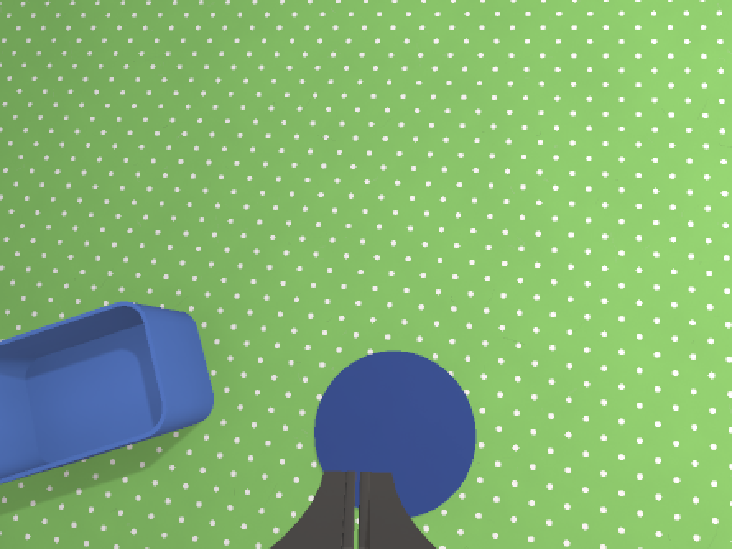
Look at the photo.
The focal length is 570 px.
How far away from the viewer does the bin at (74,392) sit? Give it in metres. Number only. 0.399
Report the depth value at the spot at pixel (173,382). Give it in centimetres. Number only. 33.8
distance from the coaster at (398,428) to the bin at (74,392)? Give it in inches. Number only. 8.9
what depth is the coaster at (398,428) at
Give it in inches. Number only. 14.4
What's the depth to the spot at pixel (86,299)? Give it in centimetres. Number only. 41.2
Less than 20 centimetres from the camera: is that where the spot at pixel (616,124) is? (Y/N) N
